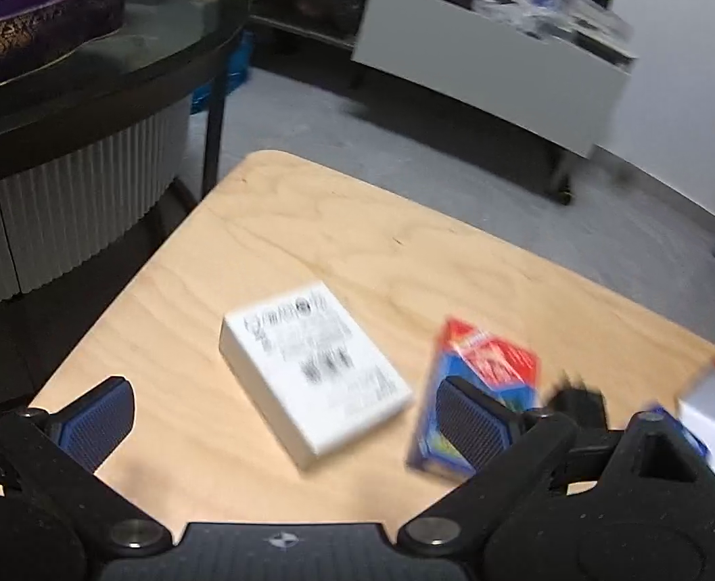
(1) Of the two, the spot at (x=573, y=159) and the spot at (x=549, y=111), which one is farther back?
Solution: Looks like the spot at (x=573, y=159).
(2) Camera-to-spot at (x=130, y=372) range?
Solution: The depth is 8.4 in.
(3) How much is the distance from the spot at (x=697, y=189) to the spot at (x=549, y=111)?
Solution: They're about 34.7 in apart.
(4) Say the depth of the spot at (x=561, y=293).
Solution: Maybe 13.9 in.
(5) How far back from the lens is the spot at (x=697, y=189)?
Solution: Maybe 57.4 in.
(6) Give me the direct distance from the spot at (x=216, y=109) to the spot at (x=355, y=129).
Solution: About 25.2 in.
